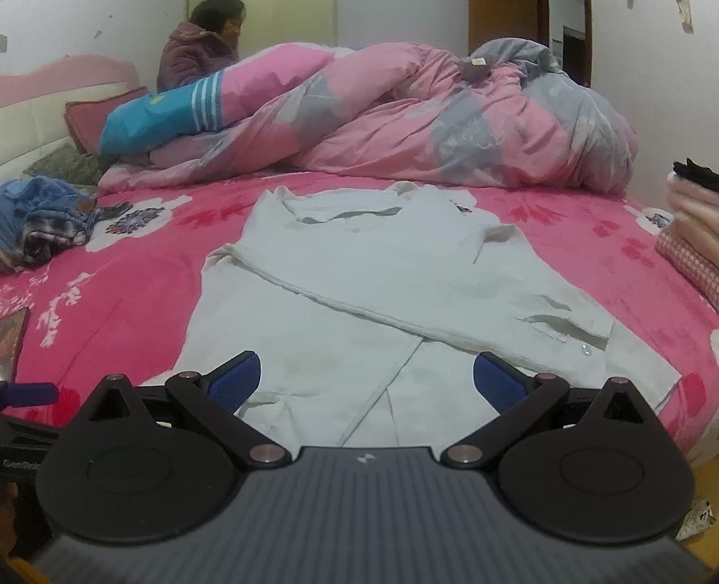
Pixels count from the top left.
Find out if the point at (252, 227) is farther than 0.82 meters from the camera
no

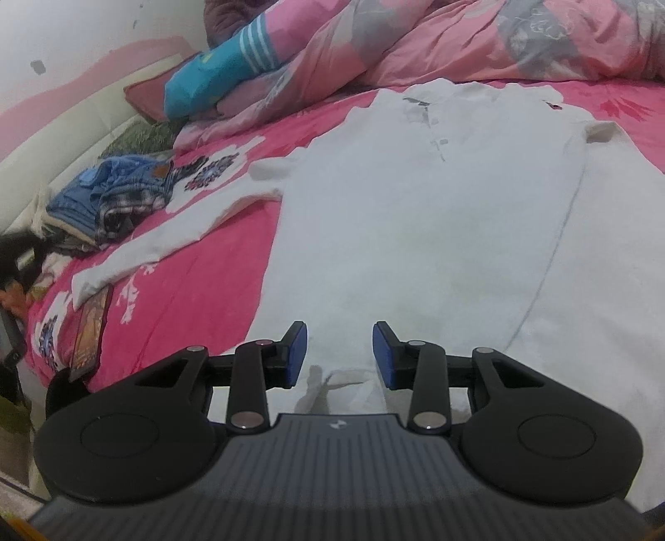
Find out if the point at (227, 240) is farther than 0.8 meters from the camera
no

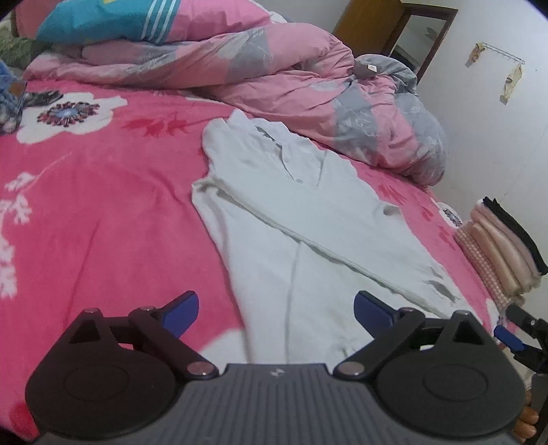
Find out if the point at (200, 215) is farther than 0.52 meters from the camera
no

